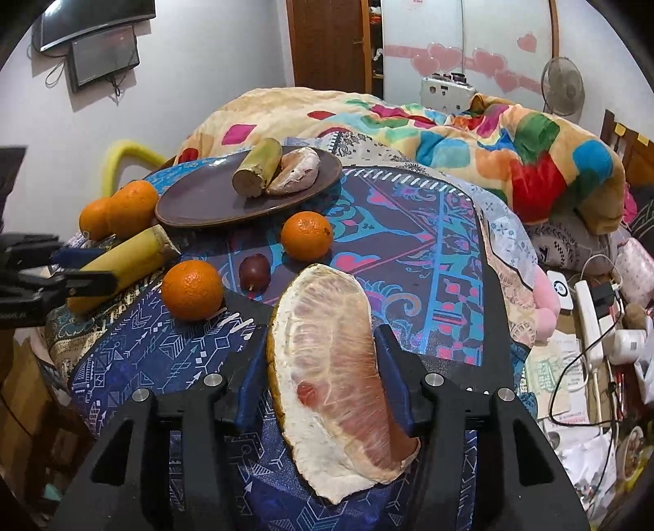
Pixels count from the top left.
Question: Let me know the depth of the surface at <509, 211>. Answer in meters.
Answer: 0.359 meters.

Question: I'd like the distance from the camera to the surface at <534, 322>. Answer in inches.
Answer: 10.2 inches.

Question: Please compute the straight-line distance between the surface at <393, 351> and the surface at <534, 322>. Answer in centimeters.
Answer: 32.6 centimeters.

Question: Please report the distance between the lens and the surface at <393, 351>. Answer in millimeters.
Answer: 93 millimeters.

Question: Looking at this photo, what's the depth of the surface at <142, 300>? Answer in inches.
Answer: 5.8 inches.

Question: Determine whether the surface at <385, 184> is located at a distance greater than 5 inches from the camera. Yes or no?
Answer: Yes.

